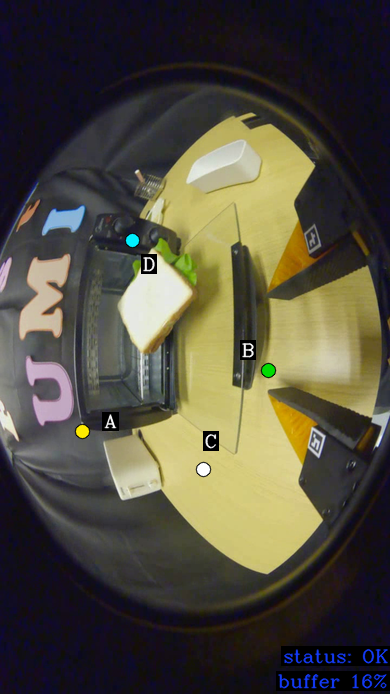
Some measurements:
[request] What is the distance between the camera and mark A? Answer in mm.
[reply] 513 millimetres
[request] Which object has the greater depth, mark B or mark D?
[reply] Mark D
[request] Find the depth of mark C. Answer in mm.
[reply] 229 millimetres
